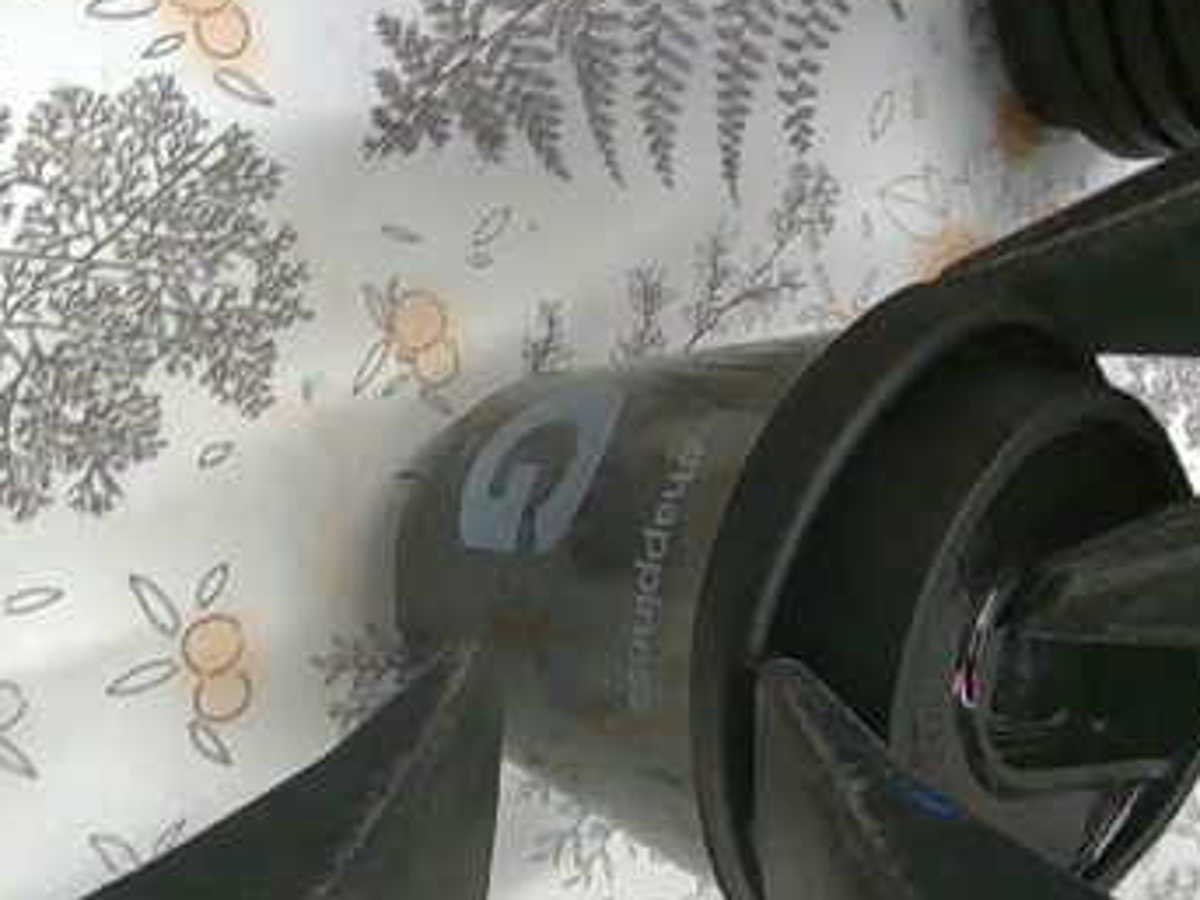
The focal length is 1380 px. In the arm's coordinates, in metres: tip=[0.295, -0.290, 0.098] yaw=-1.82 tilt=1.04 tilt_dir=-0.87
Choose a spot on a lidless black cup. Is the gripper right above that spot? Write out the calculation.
Lidless black cup: pixel (844, 502)
Where the gripper would land: (621, 690)
Error right in the picture ≈ 0.016 m
Error up in the picture ≈ 0.021 m
Picture right, in the arm's axes = (cos(yaw), sin(yaw)) = (cos(-1.82), sin(-1.82)) = (-0.247, -0.969)
Picture up, in the arm's axes = (-sin(yaw), cos(yaw)) = (0.969, -0.247)
Move = error right · picture right + error up · picture up = 0.016 · (-0.247, -0.969) + 0.021 · (0.969, -0.247) = (0.016, -0.021) m
Goal = tip + move = (0.295, -0.290) + (0.016, -0.021) = (0.311, -0.311) m
Distance to move = √(0.016² + (-0.021)²) = 0.026 m
Lined up (within 0.02 m)? 0.026 ≥ 0.02, so no
